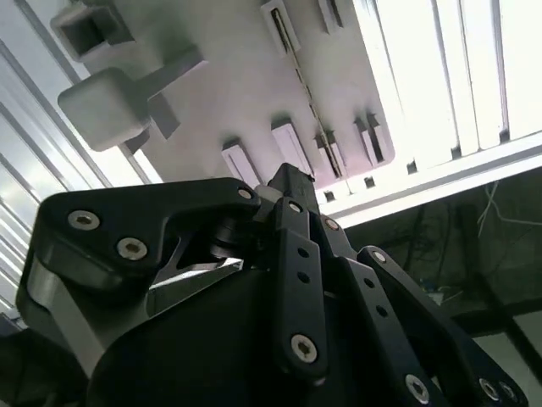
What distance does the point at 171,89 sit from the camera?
273 mm

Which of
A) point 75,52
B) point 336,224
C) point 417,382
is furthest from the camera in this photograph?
point 75,52

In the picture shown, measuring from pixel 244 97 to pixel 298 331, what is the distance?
0.236 m

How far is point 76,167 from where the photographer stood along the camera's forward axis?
12.77 inches

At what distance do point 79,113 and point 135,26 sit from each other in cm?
14.4

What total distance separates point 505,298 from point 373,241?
2.360ft

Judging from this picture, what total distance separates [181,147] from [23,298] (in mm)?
231

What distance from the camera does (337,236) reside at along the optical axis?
124 millimetres

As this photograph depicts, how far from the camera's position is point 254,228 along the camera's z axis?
4.51 inches

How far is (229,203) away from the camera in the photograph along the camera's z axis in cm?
10.6

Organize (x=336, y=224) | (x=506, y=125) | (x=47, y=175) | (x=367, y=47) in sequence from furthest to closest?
(x=47, y=175), (x=506, y=125), (x=367, y=47), (x=336, y=224)

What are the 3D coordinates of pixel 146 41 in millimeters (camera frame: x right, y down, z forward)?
(-94, -123, 256)

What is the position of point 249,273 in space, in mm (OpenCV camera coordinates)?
(-5, 19, 89)

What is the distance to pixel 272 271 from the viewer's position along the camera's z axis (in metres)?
0.089

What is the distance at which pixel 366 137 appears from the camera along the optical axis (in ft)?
0.867

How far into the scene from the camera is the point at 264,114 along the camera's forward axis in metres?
0.281

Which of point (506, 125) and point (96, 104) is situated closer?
point (96, 104)

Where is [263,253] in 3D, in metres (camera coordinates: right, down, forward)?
(-0.002, 0.017, 0.106)

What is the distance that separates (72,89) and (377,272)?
0.142 metres

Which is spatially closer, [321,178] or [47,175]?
[321,178]

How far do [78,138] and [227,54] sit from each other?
163 millimetres

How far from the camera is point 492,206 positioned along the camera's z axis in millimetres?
1253

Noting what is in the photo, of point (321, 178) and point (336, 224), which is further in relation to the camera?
point (321, 178)
